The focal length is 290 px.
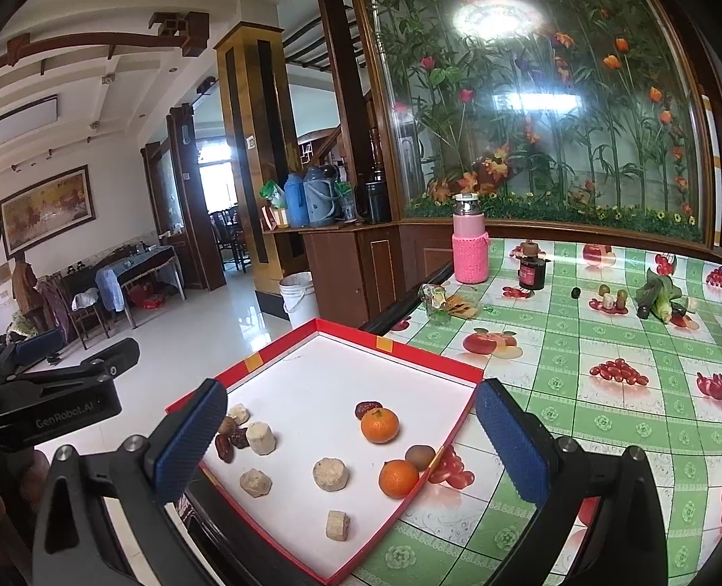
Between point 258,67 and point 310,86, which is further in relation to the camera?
point 310,86

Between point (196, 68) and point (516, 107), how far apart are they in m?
3.108

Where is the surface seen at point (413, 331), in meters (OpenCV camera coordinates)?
(0.084, 0.060, 0.460)

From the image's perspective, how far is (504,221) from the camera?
4.074ft

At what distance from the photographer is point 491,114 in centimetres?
113.1

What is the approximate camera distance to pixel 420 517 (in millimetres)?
179

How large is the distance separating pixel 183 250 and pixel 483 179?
12.207 feet

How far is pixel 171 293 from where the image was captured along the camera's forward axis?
3547mm

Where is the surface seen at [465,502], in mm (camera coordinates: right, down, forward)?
(87, 169, 182)

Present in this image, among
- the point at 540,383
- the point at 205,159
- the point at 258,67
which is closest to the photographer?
the point at 540,383

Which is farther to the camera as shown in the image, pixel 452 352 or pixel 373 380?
pixel 452 352

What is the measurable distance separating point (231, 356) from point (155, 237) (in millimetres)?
3649

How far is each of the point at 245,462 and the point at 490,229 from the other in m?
1.389

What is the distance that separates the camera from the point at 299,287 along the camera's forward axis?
2.007 m

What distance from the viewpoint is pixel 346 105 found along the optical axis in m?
1.475

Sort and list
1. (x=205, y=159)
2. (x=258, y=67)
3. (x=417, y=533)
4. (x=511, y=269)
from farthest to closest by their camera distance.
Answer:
(x=205, y=159)
(x=258, y=67)
(x=511, y=269)
(x=417, y=533)

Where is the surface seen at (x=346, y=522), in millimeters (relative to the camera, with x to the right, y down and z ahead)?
(-9, 175, 173)

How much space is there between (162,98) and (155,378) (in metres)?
3.572

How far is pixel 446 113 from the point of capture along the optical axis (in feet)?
4.144

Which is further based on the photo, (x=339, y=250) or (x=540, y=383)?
(x=339, y=250)

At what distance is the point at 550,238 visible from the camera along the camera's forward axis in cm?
113.6

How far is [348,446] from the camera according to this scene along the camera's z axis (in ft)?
0.832

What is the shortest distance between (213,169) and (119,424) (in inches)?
169.58
